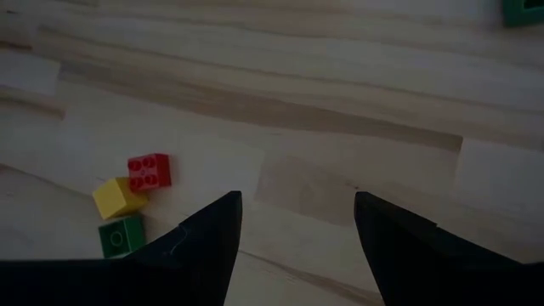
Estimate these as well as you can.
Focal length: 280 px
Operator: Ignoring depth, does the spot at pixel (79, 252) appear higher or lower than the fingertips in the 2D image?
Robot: lower
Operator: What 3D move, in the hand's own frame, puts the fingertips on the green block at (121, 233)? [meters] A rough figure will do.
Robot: 0.15 meters left, 0.10 meters down and 0.12 meters forward
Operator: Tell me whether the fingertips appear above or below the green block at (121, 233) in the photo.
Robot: above
